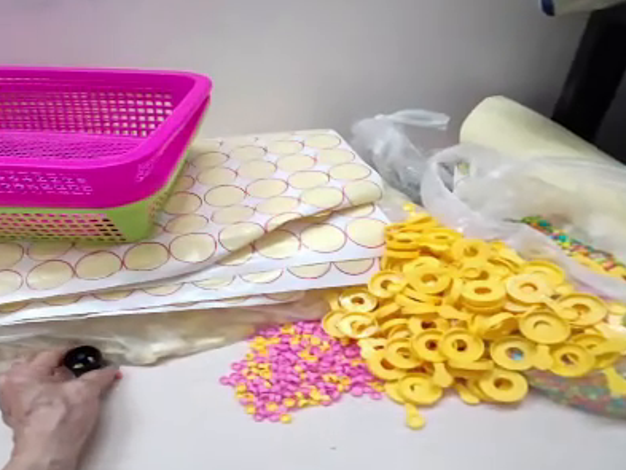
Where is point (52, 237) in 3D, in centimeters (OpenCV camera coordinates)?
(-24.4, 0.2, 43.9)

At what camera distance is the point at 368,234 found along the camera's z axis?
19.10 inches

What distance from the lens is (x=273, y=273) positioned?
0.449 meters

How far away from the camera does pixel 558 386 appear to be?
1.319ft

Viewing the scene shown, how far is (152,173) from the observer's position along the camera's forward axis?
380 millimetres

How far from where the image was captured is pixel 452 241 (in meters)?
0.470

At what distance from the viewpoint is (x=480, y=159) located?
543 millimetres

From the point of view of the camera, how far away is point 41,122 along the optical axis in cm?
53.8

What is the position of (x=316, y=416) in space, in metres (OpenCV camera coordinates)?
(0.000, 0.188, 0.396)

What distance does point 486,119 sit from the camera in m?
0.672

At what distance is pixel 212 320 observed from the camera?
1.495ft

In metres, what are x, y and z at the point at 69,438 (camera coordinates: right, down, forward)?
(-0.172, 0.191, 0.328)
